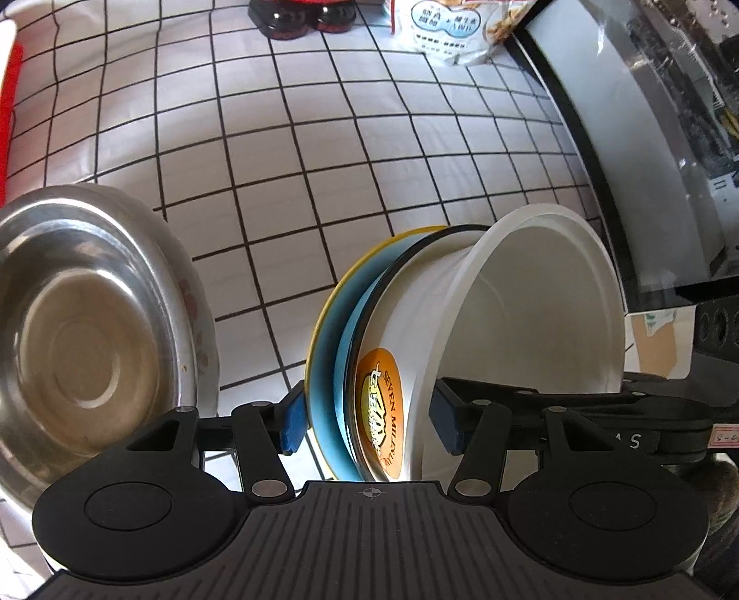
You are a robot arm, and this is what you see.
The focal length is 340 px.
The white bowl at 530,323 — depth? approx. 16.7 centimeters
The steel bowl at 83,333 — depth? approx. 15.0 centimeters
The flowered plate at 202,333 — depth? approx. 14.0 centimeters
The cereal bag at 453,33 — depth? approx. 21.9 centimeters
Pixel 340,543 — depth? approx. 4.5 centimeters
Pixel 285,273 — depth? approx. 20.5 centimeters
